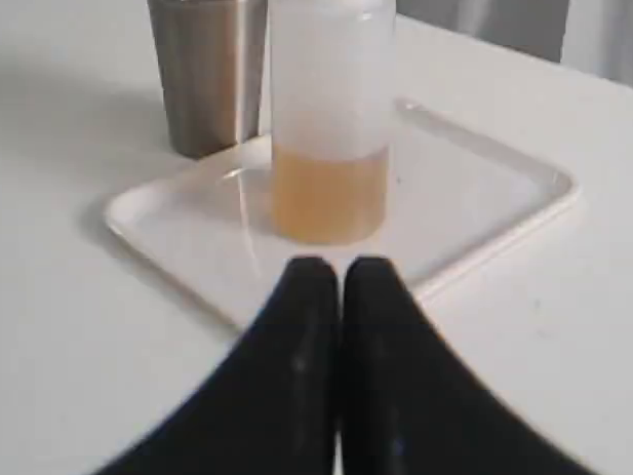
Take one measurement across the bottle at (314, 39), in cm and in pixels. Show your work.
Physical span ≈ 6.7 cm
Edge pixels: (271, 39), (392, 39)
Apparent span = 392 - 271 = 121 px
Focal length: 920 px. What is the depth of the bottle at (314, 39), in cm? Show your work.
Distance from the camera = focal length · physical span / apparent span = 920 · 6.7 / 121 = 50.9 cm
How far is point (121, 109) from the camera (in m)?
0.69
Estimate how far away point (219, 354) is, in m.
0.46
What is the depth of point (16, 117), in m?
0.67
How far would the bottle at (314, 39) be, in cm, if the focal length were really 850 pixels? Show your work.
Distance from the camera = focal length · physical span / apparent span = 850 · 6.7 / 121 = 47.1 cm
